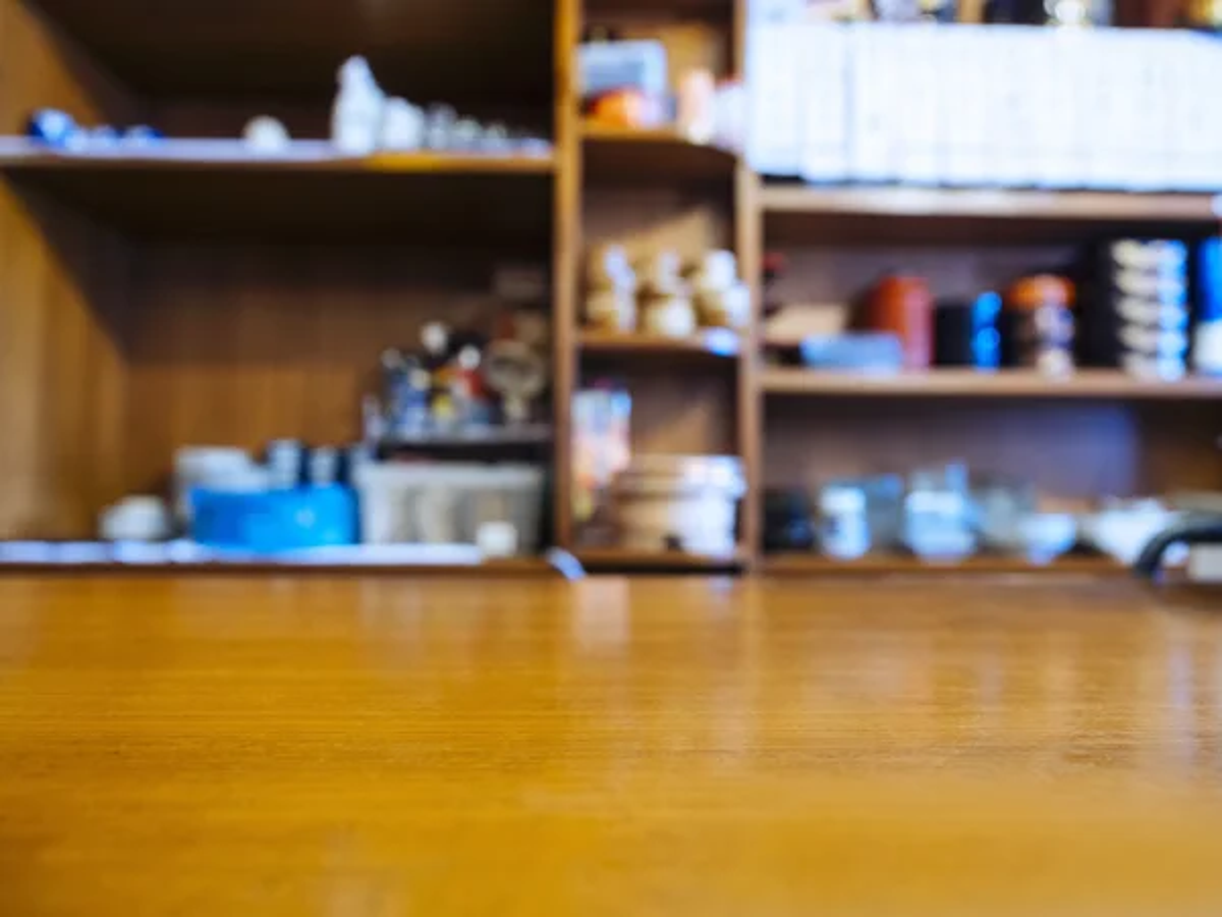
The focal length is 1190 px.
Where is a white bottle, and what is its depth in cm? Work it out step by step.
Position in the image: (357, 111)
Edges: (357, 155), (359, 58)
Size in pixels = √((359 − 357)² + (155 − 58)²) = 97 px
Physical size ≈ 14.8 cm
Distance from the camera = focal length × physical size / size in pixels = 1190 × 14.8 / 97 = 181.6 cm
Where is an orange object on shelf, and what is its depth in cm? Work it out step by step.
Position in the image: (905, 316)
Edges: (889, 278), (927, 367)
Size in pixels = √((927 − 889)² + (367 − 278)²) = 97 px
Physical size ≈ 16.2 cm
Distance from the camera = focal length × physical size / size in pixels = 1190 × 16.2 / 97 = 198.7 cm
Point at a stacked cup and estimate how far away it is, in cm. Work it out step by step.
Position in the image: (1141, 308)
Edges: (1141, 375), (1147, 239)
Size in pixels = √((1147 − 1141)² + (375 − 239)²) = 136 px
Physical size ≈ 22.2 cm
Distance from the camera = focal length × physical size / size in pixels = 1190 × 22.2 / 136 = 194.2 cm
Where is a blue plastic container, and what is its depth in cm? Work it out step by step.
Position in the image: (273, 518)
Edges: (192, 520), (355, 518)
Size in pixels = √((355 − 192)² + (520 − 518)²) = 163 px
Physical size ≈ 23.9 cm
Distance from the camera = focal length × physical size / size in pixels = 1190 × 23.9 / 163 = 174.5 cm
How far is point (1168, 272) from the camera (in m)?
1.934
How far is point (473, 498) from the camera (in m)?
1.825
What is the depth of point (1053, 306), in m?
1.925
